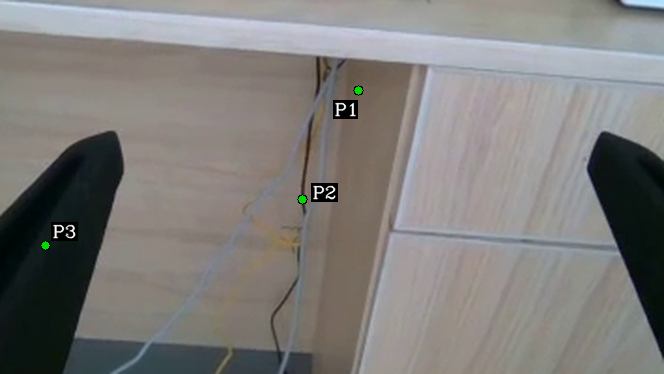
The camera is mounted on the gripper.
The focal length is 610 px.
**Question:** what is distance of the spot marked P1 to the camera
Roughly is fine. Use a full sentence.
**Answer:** From where the picture was taken, the spot marked P1 is about 70cm away.

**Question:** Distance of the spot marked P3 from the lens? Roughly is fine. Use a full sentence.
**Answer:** The camera sees the spot marked P3 at a depth of 9cm.

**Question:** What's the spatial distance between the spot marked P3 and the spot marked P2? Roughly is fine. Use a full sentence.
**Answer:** The spot marked P2 lies at a distance from the spot marked P3 of about 94cm.

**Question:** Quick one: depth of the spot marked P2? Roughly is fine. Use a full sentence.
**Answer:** Seen from the camera, the spot marked P2 lies at a depth of 104cm.

